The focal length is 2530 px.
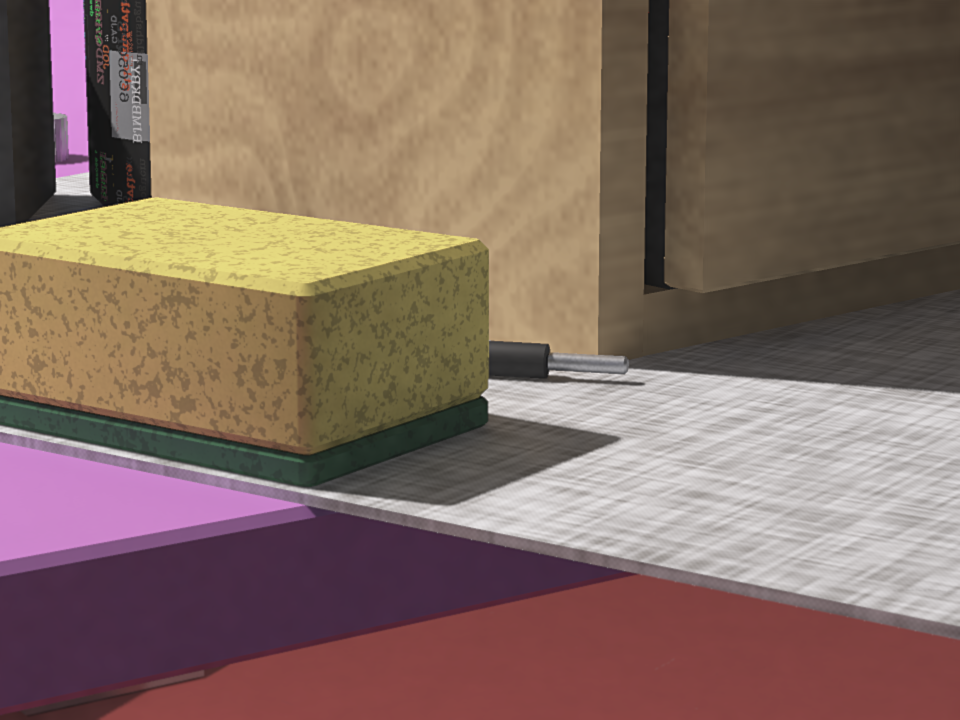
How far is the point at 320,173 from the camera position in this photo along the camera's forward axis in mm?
634

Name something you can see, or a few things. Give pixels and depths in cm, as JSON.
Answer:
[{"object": "plug", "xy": [547, 360], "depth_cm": 55.5}]

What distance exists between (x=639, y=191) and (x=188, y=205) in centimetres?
10.1

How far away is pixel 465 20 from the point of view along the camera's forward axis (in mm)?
585

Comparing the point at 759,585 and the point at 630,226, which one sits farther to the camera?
the point at 630,226

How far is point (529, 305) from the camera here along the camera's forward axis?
0.583m

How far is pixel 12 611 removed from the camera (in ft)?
1.432

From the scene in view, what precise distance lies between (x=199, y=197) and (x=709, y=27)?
0.572 ft

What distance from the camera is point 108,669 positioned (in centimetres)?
45.0

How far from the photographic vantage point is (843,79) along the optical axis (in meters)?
0.591

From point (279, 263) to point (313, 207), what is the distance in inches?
6.15

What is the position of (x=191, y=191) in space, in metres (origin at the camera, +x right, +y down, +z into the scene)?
(-0.077, -0.045, 0.677)

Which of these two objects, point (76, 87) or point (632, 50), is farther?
point (76, 87)

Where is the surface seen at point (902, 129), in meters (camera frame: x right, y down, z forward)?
(0.102, -0.055, 0.609)

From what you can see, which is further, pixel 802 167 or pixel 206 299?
pixel 802 167

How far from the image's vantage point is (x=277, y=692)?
2803mm

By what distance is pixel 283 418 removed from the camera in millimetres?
471

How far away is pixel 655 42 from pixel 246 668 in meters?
2.363
